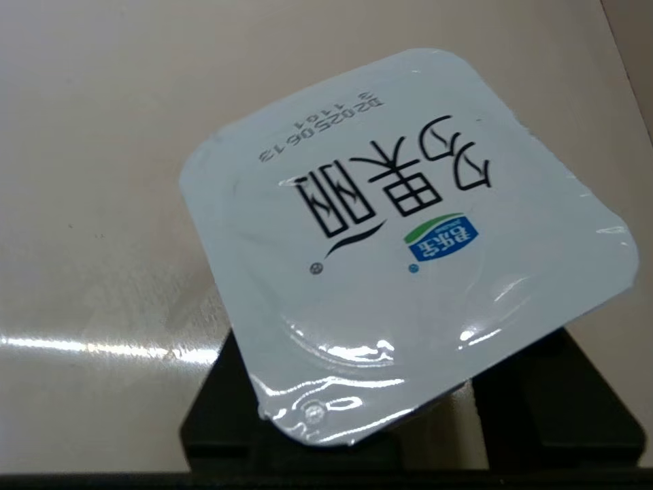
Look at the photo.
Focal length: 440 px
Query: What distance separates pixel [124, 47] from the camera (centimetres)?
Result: 16.8 centimetres
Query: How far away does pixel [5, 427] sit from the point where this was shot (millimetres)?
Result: 106 millimetres
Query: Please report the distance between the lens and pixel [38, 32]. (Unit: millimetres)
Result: 169 millimetres
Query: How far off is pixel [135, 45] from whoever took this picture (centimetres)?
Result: 16.9 centimetres
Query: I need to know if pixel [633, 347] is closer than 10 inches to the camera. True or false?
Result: True
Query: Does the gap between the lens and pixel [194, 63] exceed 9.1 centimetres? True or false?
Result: True
